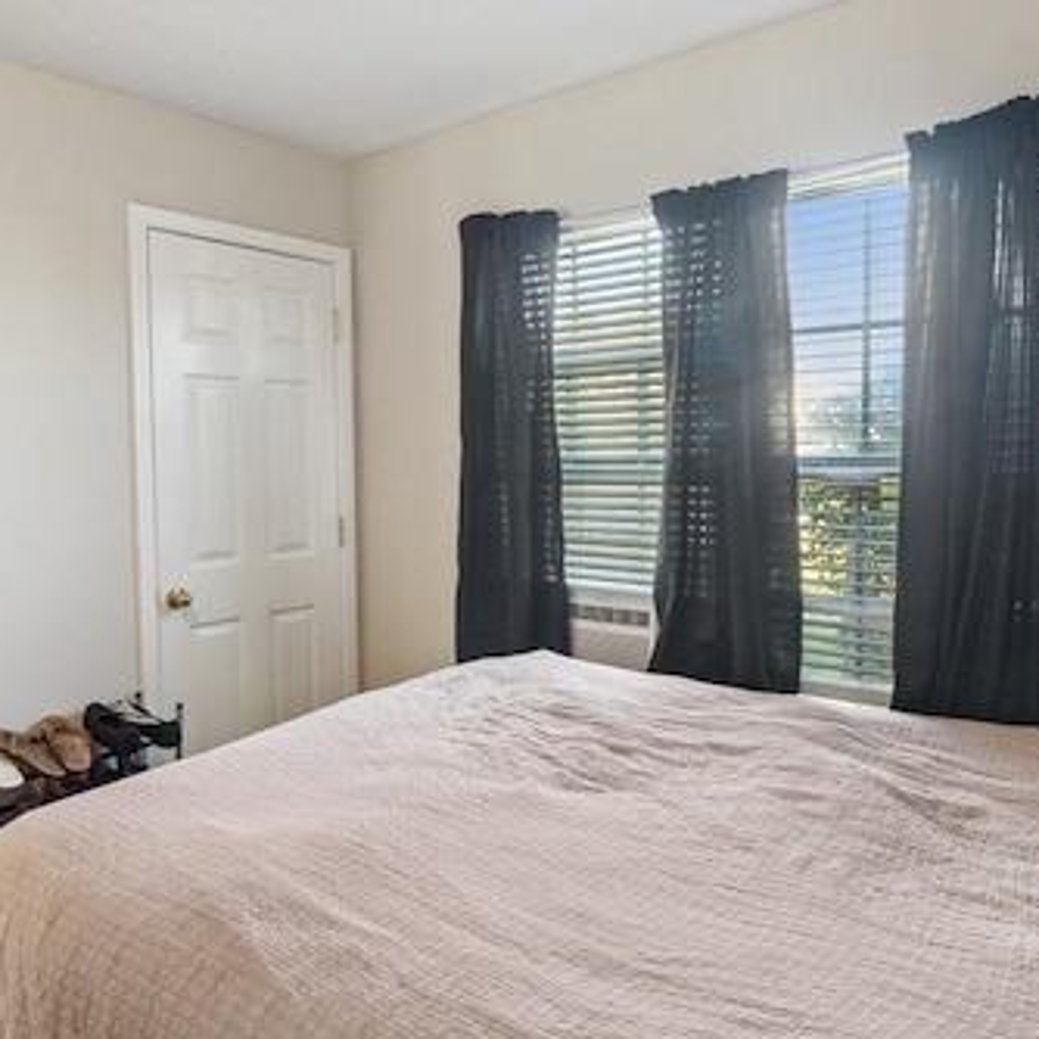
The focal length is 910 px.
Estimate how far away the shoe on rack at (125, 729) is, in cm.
264.8
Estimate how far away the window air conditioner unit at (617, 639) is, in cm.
291.2
